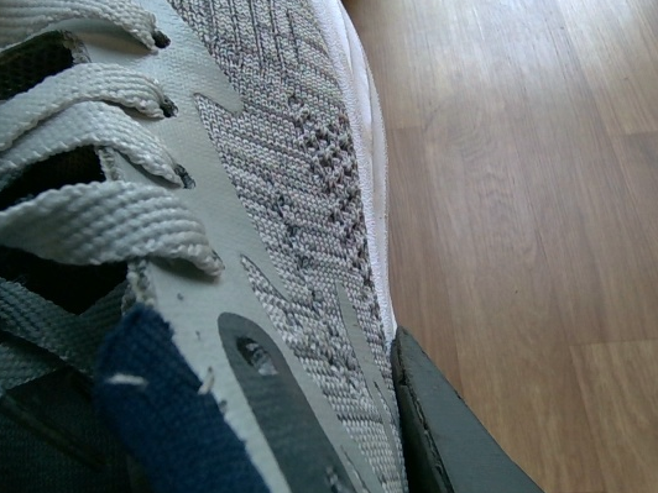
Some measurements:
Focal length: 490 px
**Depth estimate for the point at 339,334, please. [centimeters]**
Close to 8.1 centimeters.

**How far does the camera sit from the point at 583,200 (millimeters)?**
573 millimeters.

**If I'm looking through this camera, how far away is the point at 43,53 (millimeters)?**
That's 83 millimeters.

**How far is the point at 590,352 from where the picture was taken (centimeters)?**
50.3 centimeters or so.

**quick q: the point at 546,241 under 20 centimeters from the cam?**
No.

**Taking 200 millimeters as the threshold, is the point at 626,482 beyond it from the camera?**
Yes.

